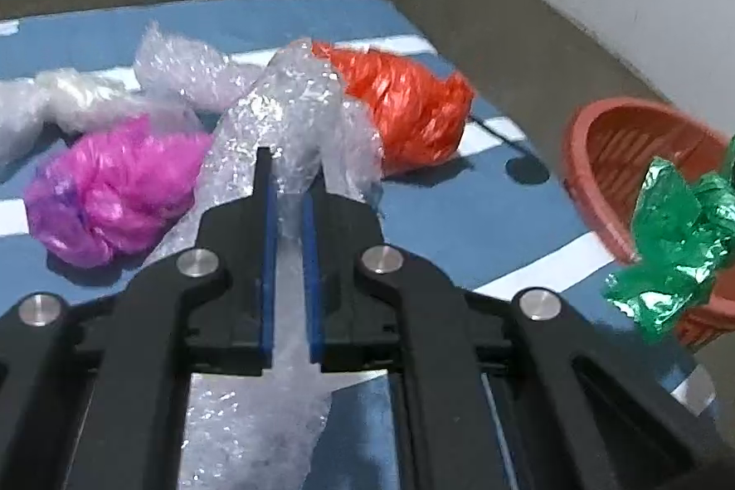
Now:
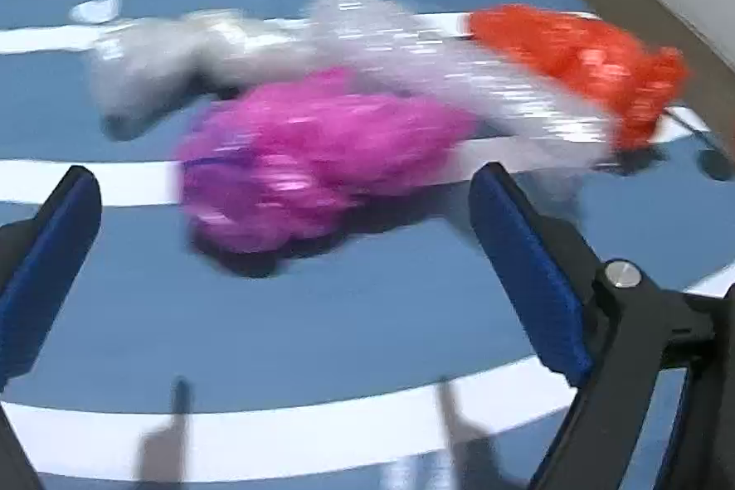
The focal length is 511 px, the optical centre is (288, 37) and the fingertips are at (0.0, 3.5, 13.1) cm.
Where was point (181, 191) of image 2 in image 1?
[30, 224]
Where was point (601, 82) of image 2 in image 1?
[386, 109]
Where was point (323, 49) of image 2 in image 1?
[147, 95]
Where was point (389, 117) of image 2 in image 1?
[182, 154]
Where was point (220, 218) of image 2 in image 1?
[59, 243]
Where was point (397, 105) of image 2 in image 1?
[188, 145]
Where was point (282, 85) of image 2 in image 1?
[98, 135]
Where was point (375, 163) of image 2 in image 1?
[173, 192]
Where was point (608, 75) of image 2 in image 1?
[391, 102]
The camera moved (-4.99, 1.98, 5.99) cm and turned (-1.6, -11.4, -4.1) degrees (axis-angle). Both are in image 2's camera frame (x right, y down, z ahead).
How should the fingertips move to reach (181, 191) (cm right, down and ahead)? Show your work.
Same point in image 1: (30, 224)
Lens distortion: too large to triangulate
Depth by eye ≈ 19.6 cm
Right of the camera ≈ -4.3 cm
Down from the camera ≈ 6.2 cm
From the fingertips = (right, down, depth) − fingertips = (-4.3, 6.2, 19.6) − (0.0, 3.5, 13.1) = (-4.3, 2.7, 6.5) cm
Between the fingers? no
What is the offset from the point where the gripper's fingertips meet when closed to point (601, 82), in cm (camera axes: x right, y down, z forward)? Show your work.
Same point in image 1: (386, 109)
Lens distortion: too large to triangulate
Depth by eye ≈ 23.9 cm
Right of the camera ≈ 17.0 cm
Down from the camera ≈ 2.4 cm
From the fingertips = (right, down, depth) − fingertips = (17.0, 2.4, 23.9) − (0.0, 3.5, 13.1) = (17.0, -1.1, 10.8) cm
Between the fingers? no
